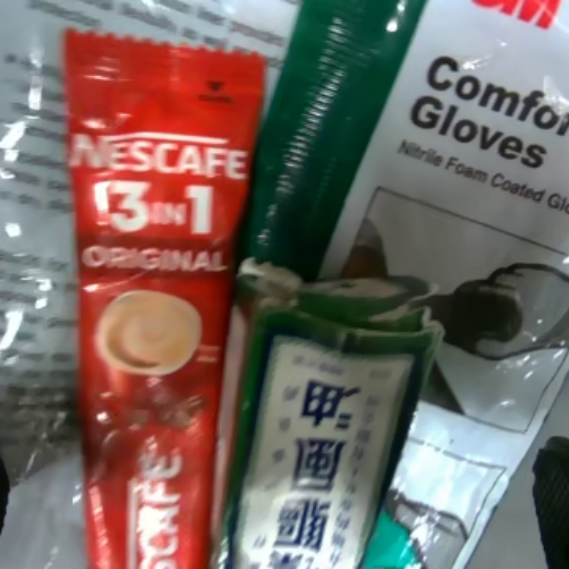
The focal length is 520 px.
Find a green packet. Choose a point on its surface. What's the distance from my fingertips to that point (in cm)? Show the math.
Where the fingertips would meet: at (267, 467), depth ≈ 9.5 cm
Green packet: at (343, 337), depth ≈ 7.9 cm
Ahead = object depth − fingertip depth = 7.9 − 9.5 = -1.6 cm
Right of the fingertips ≈ 1.2 cm
Down from the fingertips ≈ -2.6 cm
Straight-line distance = √(ahead² + right² + down²) = √((-1.6)² + 1.2² + (-2.6)²) = 3.3 cm
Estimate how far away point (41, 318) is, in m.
0.10
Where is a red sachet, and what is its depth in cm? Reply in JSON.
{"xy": [165, 100], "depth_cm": 8.7}
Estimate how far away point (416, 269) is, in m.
0.10
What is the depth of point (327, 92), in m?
0.09
